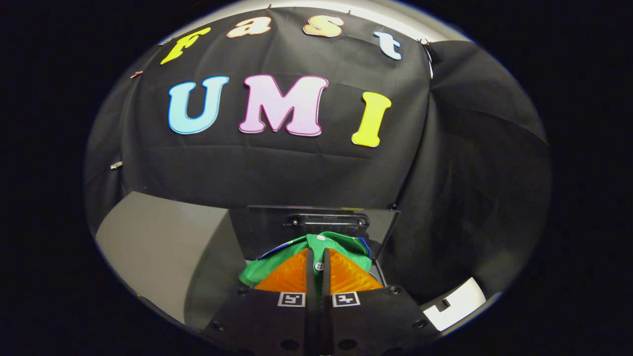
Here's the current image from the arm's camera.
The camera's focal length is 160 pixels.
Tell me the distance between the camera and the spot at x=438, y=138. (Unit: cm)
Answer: ~65.8 centimeters
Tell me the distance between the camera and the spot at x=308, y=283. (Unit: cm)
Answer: ~8.6 centimeters
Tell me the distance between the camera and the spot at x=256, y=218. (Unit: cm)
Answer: ~34.4 centimeters
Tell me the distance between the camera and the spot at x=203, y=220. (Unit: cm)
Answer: ~26.5 centimeters
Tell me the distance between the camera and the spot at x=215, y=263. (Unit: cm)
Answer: ~22.7 centimeters
